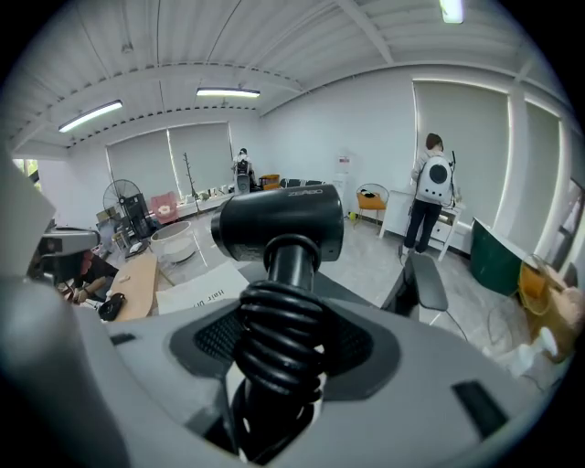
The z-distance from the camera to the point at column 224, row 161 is 3.52 m.
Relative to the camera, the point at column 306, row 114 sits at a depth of 2.44 m.
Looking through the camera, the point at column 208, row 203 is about 3.58 m away.
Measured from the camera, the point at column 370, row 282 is 1.19 m away.
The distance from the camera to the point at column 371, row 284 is 1.17 m.
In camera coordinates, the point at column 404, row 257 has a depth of 1.41 m.
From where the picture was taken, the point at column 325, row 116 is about 2.17 m away.
